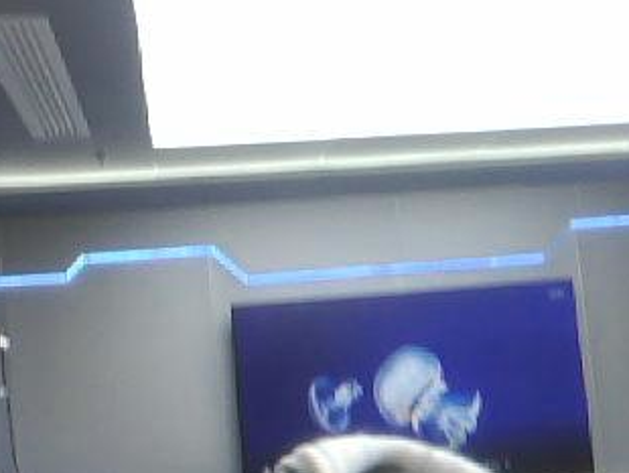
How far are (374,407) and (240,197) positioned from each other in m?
1.19

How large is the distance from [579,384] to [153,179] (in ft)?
7.29

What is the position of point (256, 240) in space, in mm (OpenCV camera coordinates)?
(-278, 20, 4829)

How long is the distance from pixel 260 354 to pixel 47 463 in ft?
3.60

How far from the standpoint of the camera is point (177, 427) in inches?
184.08

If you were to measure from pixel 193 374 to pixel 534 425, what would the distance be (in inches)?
63.73

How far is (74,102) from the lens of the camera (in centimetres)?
407.7

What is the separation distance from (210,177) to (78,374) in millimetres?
1113

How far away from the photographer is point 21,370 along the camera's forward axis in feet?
15.48

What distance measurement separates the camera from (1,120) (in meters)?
4.21

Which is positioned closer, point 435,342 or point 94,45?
point 94,45

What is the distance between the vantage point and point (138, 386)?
470.8cm

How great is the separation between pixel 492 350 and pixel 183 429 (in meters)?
1.50

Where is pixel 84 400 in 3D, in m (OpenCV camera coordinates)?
(-1.075, 0.771, 4.698)

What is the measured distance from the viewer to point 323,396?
4664 millimetres

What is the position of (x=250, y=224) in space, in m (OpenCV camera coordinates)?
(-0.308, -0.058, 4.841)

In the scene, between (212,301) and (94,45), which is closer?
(94,45)

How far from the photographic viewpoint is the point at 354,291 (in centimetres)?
477.5

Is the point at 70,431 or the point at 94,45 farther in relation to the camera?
the point at 70,431

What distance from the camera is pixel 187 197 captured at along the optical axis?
4.83 meters

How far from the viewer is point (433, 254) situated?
481.4 cm
